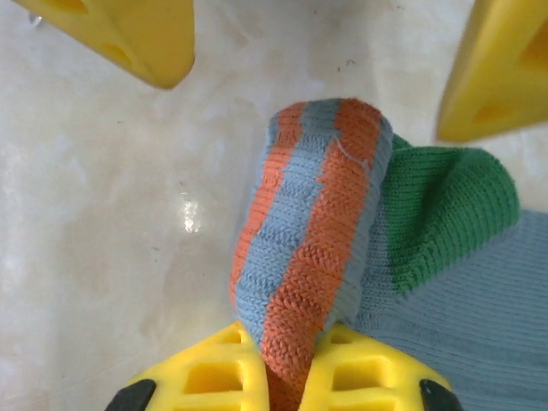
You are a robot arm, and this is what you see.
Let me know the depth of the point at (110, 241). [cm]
10.3 centimeters.
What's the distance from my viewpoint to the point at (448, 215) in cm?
11.5 centimeters.
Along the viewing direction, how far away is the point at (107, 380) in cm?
9.6 centimeters.
